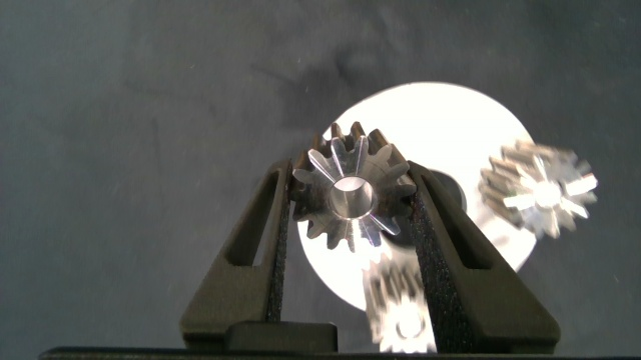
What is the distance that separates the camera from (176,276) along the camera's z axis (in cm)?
20.0

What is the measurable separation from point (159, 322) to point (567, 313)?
263 millimetres

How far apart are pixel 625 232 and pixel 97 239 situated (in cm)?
31.6

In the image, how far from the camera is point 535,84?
0.171 metres

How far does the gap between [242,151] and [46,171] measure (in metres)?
0.114

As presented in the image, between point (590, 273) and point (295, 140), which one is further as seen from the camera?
point (590, 273)

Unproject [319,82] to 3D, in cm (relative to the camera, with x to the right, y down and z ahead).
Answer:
(0.0, -5.1, 17.1)

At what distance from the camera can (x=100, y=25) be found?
6.46 inches

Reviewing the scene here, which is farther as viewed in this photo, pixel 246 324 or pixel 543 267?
pixel 543 267

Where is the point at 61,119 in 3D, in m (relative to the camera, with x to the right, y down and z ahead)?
(-0.142, -0.033, 0.176)

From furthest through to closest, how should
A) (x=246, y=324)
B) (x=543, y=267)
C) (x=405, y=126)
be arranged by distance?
(x=543, y=267) → (x=405, y=126) → (x=246, y=324)

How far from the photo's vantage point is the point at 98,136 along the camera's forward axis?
17.8cm

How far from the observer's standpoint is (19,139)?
179 millimetres

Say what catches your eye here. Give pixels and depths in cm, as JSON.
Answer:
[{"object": "disc", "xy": [471, 126], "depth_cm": 17.0}, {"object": "silvery planetary gear", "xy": [350, 195], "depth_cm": 11.1}]

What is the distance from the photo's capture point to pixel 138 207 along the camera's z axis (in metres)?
0.188

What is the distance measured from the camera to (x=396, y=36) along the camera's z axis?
0.165m

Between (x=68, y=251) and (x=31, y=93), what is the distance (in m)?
0.093

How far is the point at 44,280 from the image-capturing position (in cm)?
20.1
